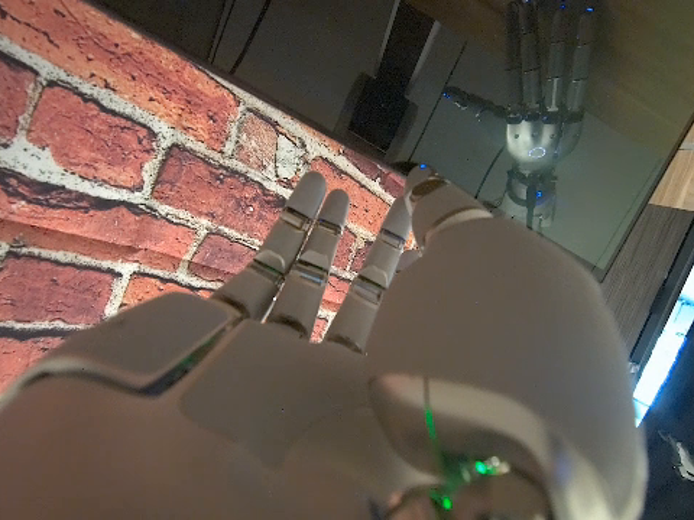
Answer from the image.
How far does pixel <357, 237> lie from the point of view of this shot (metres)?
0.538 metres
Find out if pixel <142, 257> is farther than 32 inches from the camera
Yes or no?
No
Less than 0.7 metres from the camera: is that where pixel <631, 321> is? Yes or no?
No
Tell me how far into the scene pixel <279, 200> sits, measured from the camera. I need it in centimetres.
42.5 centimetres
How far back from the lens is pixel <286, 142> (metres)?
0.410 metres
